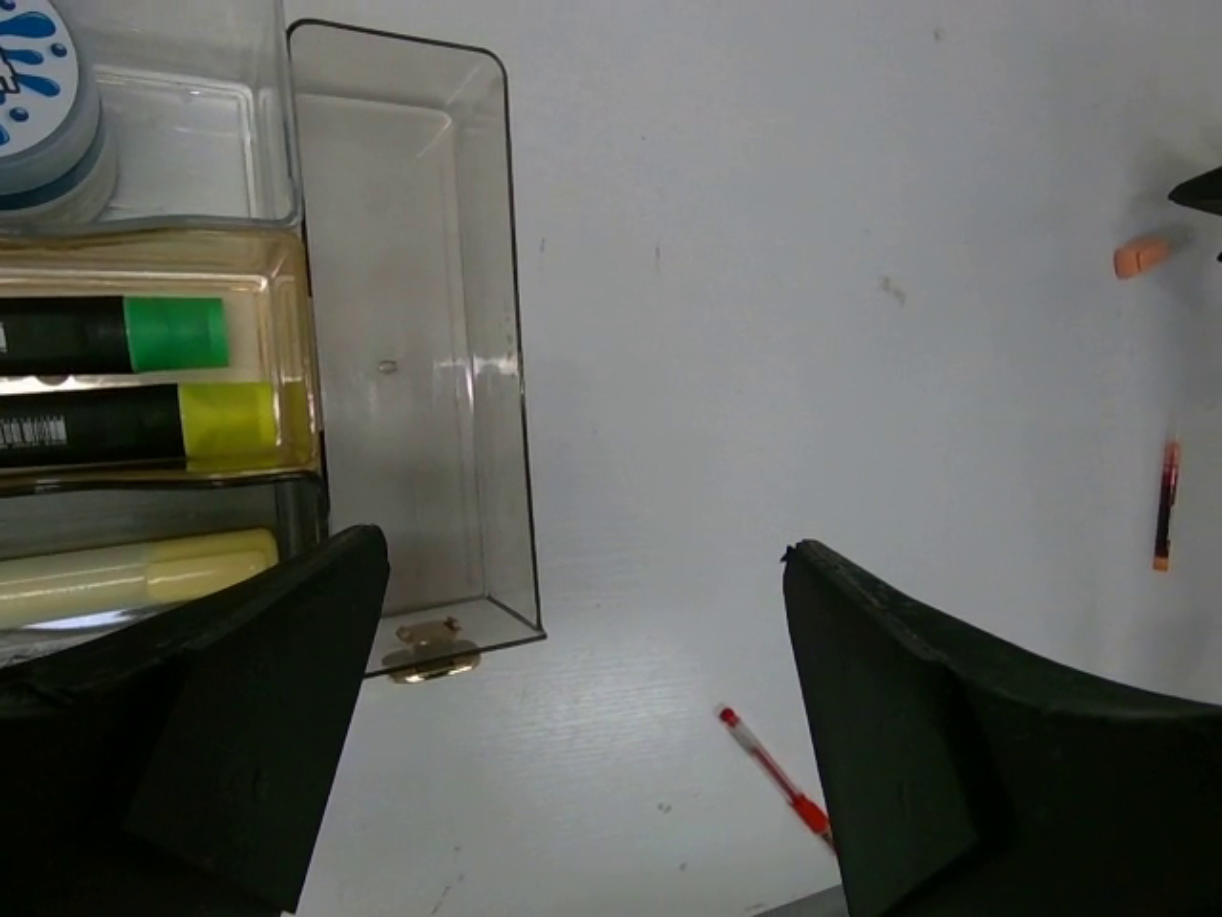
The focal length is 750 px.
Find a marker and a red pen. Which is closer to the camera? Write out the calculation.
Marker: pixel (52, 335), depth ≈ 25.3 cm
Red pen: pixel (787, 791), depth ≈ 45.4 cm
Comparison: 25.3 < 45.4
Closer: marker
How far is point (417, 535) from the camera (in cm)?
33.6
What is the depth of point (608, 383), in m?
0.378
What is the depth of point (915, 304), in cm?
48.0
